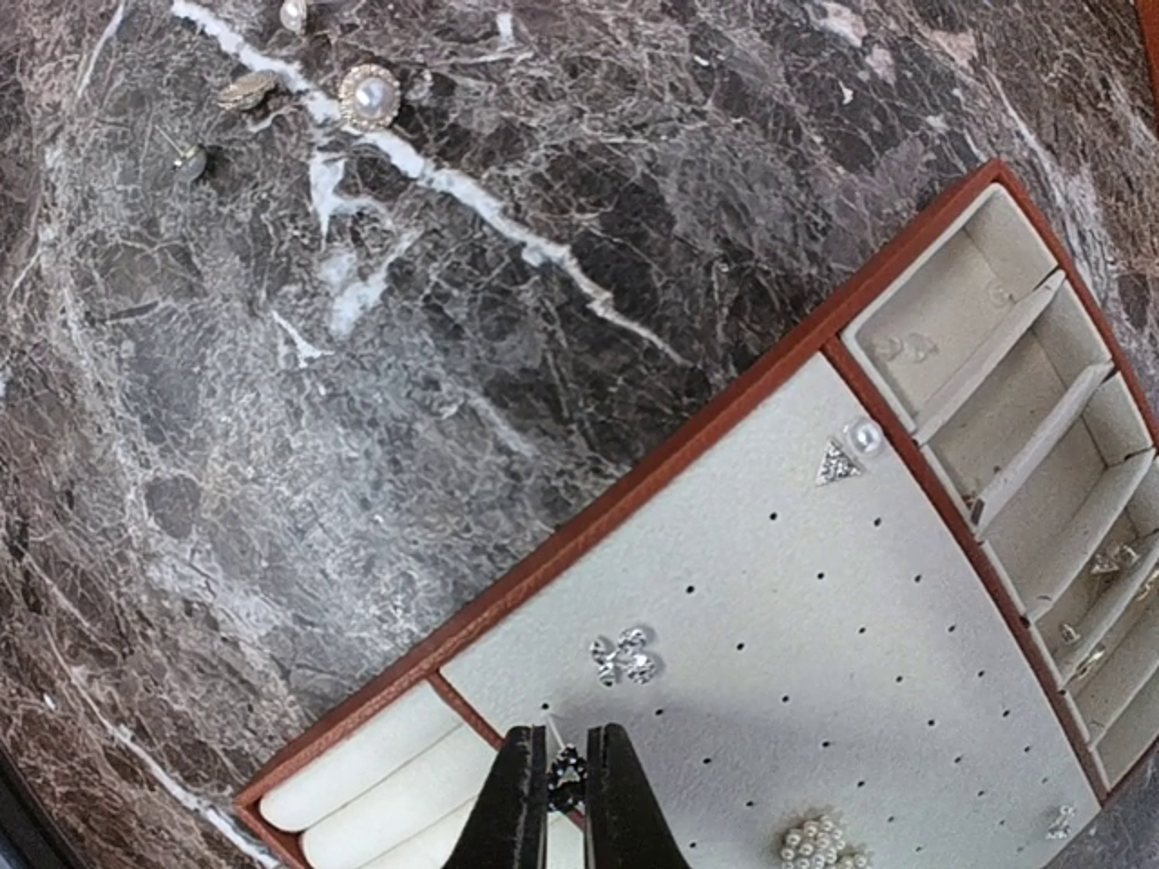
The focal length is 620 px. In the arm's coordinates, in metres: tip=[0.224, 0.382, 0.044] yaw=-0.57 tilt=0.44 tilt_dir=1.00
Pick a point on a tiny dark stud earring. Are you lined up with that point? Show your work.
Tiny dark stud earring: at (569, 779)
Going straight down, the gripper lands at: (564, 750)
Error right in the image: about 0.001 m
Error up in the image: about 0.000 m
Image right, in the arm's axes = (cos(yaw), sin(yaw)) = (cos(-0.57), sin(-0.57)) = (0.842, -0.540)
Image up, in the arm's axes = (-sin(yaw), cos(yaw)) = (0.540, 0.842)
Move = error right * image right + error up * image up = 0.001 * (0.842, -0.540) + 0.000 * (0.540, 0.842) = (0.001, -0.001) m
New position = tip + move = (0.224, 0.382) + (0.001, -0.001) = (0.225, 0.381) m
Distance to move = sqrt(0.001^2 + (-0.001)^2) = 0.001 m
Lined up (within 0.02 m)? 0.001 < 0.02, so yes
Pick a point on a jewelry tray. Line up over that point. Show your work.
Jewelry tray: at (797, 598)
Going straight down, the gripper lands at: (564, 750)
Error right in the image: about 0.041 m
Error up in the image: about 0.024 m
Image right, in the arm's axes = (cos(yaw), sin(yaw)) = (cos(-0.57), sin(-0.57)) = (0.842, -0.540)
Image up, in the arm's axes = (-sin(yaw), cos(yaw)) = (0.540, 0.842)
Move = error right * image right + error up * image up = 0.041 * (0.842, -0.540) + 0.024 * (0.540, 0.842) = (0.047, -0.002) m
New position = tip + move = (0.224, 0.382) + (0.047, -0.002) = (0.271, 0.380) m
Distance to move = sqrt(0.047^2 + (-0.002)^2) = 0.047 m
Lined up already (within 0.02 m)? 0.047 >= 0.02, so no
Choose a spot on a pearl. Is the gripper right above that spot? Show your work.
Pearl: at (844, 453)
Going straight down, the gripper lands at: (564, 750)
Error right in the image: about 0.048 m
Error up in the image: about 0.049 m
Image right, in the arm's axes = (cos(yaw), sin(yaw)) = (cos(-0.57), sin(-0.57)) = (0.842, -0.540)
Image up, in the arm's axes = (-sin(yaw), cos(yaw)) = (0.540, 0.842)
Move = error right * image right + error up * image up = 0.048 * (0.842, -0.540) + 0.049 * (0.540, 0.842) = (0.067, 0.015) m
New position = tip + move = (0.224, 0.382) + (0.067, 0.015) = (0.291, 0.397) m
Distance to move = sqrt(0.067^2 + 0.015^2) = 0.069 m
Lined up (within 0.02 m)? 0.069 >= 0.02, so no
